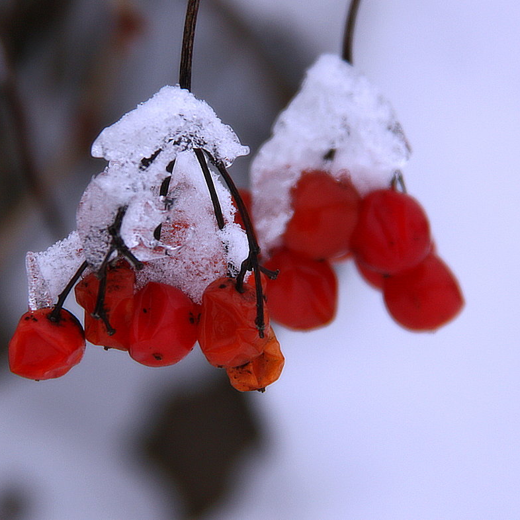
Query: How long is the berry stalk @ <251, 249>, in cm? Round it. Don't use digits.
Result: two centimetres
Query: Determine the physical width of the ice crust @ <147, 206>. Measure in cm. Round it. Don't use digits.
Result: two centimetres
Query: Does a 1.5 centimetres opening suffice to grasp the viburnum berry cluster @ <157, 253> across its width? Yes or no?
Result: no
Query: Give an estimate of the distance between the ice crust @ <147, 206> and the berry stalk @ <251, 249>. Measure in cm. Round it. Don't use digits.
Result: one centimetre
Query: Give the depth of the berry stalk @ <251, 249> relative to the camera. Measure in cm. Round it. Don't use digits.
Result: seven centimetres
